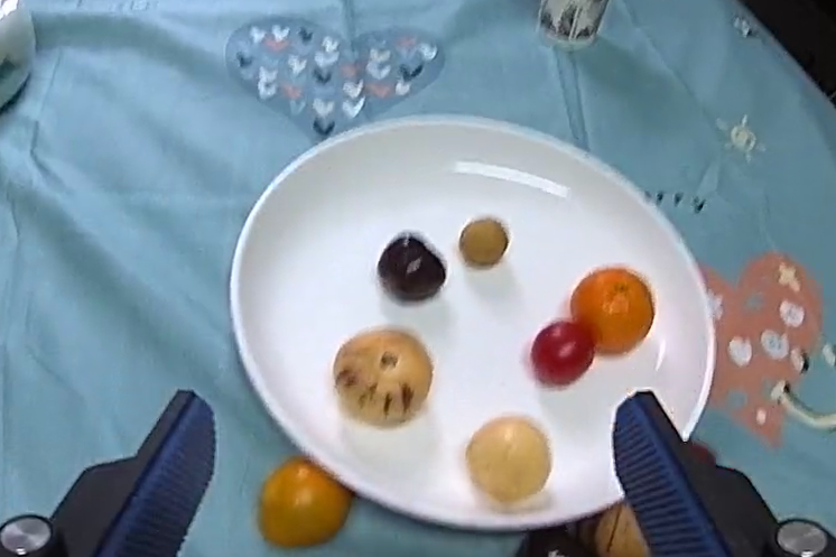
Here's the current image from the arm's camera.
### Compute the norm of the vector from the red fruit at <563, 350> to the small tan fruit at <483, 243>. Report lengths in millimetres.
80

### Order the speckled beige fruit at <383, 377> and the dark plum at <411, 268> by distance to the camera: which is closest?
speckled beige fruit

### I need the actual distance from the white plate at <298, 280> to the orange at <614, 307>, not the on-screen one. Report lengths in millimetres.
165

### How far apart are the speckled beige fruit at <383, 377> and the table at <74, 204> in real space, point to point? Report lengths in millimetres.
219

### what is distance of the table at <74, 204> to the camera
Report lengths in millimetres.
377

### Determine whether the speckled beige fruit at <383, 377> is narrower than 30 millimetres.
No.

